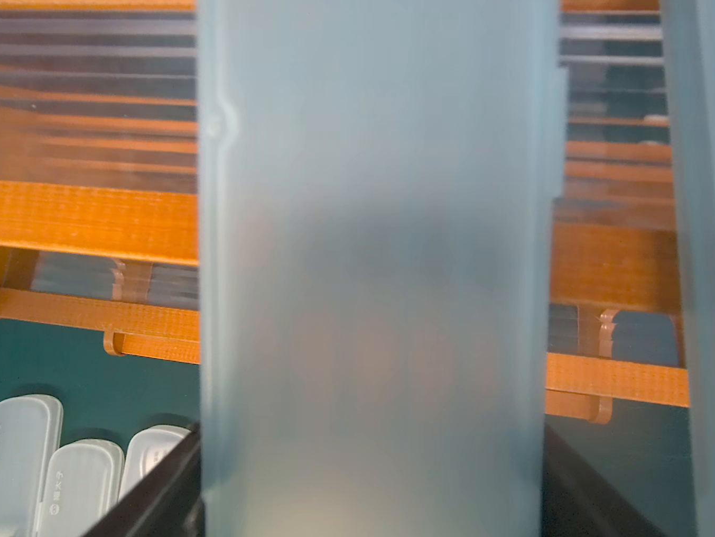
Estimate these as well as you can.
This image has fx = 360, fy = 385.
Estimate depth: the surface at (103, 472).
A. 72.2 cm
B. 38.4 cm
B

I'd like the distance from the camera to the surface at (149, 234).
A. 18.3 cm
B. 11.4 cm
B

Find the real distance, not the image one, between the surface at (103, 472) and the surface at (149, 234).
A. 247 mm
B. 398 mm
B

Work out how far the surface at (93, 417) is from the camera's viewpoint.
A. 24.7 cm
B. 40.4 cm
B

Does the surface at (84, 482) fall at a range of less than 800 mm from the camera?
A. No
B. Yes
B

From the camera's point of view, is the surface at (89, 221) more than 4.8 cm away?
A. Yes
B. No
A

